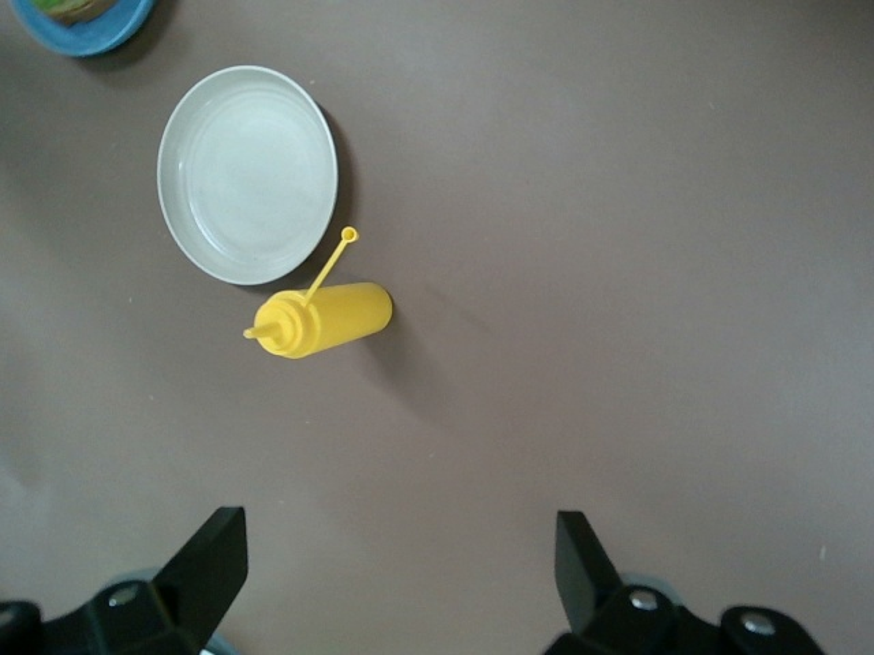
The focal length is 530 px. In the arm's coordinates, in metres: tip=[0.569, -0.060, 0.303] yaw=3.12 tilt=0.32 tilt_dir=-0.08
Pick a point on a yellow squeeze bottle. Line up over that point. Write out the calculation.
Yellow squeeze bottle: pixel (298, 324)
Going straight down, the gripper lands at: (534, 365)
Offset right in the picture ≈ -0.137 m
Offset up in the picture ≈ 0.045 m
Picture right, in the arm's axes = (cos(yaw), sin(yaw)) = (cos(3.12), sin(3.12)) = (-1.000, 0.022)
Picture up, in the arm's axes = (-sin(yaw), cos(yaw)) = (-0.022, -1.000)
Move = offset right × picture right + offset up × picture up = -0.137 × (-1.000, 0.022) + 0.045 × (-0.022, -1.000) = (0.136, -0.048) m
Goal = tip + move = (0.569, -0.060) + (0.136, -0.048) = (0.705, -0.108) m
Distance to move = √(0.136² + (-0.048)²) = 0.144 m
Lined up already (within 0.02 m)? 0.144 ≥ 0.02, so no
